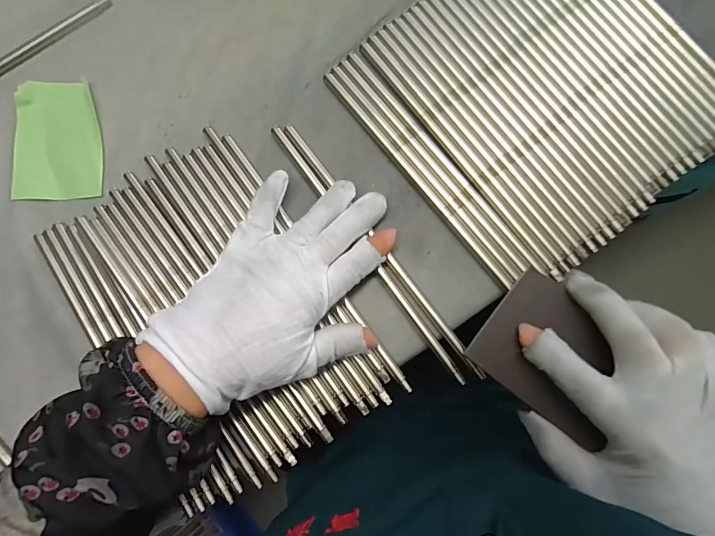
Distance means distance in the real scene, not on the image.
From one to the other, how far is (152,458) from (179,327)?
6.2 centimetres

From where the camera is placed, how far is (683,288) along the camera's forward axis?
3.660 feet

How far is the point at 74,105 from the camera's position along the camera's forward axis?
1.000 ft

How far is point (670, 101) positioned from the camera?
0.291m

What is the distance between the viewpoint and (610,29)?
0.984ft

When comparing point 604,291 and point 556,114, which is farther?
point 556,114

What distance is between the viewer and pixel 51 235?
28.9 cm

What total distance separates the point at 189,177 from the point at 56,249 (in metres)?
0.110

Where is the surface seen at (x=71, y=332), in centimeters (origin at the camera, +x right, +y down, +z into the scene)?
(-20.3, 4.6, 27.8)

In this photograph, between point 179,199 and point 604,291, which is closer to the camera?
point 604,291

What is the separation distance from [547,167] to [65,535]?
0.350 meters

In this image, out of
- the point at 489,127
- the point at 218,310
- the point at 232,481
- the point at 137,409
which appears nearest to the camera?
the point at 137,409

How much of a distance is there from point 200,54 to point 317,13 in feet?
0.325

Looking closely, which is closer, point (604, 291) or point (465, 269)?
point (604, 291)

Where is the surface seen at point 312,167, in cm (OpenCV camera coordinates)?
(-3.3, -7.4, 28.9)

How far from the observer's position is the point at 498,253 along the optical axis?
275mm

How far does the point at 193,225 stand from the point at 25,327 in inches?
5.60

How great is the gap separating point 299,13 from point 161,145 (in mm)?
150

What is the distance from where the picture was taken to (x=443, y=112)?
0.290 meters

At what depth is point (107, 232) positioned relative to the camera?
0.286m

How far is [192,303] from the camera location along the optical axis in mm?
221

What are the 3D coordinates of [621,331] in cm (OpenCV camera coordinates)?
(13.8, 3.3, 20.5)

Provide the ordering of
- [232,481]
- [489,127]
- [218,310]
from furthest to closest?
[489,127] → [232,481] → [218,310]
